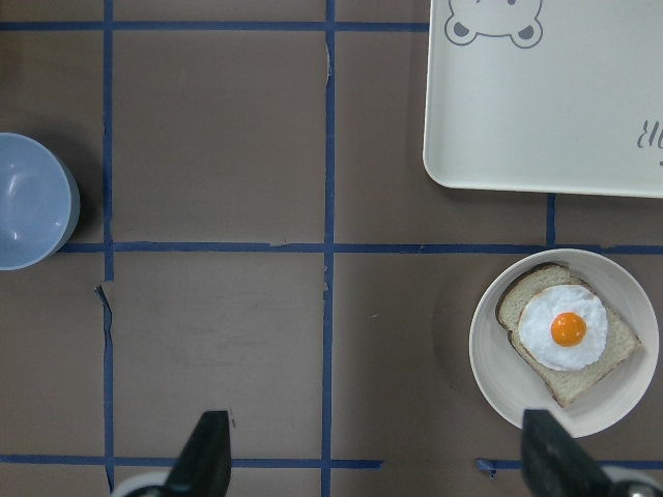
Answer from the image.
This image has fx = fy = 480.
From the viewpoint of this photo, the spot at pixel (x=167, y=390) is 21.0 in away.
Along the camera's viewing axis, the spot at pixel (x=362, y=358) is 20.8 in out.
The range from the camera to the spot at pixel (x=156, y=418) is 21.0 in.
